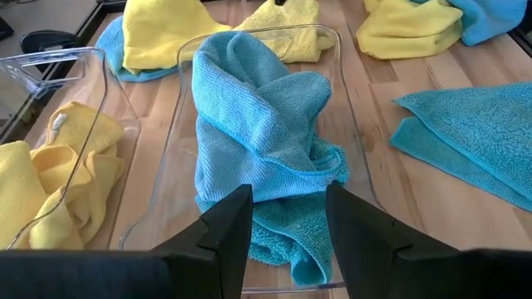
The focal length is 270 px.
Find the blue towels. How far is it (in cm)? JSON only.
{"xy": [258, 124], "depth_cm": 21.8}
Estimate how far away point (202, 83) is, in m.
0.237
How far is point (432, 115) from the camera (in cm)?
31.7
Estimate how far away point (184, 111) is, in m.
0.384
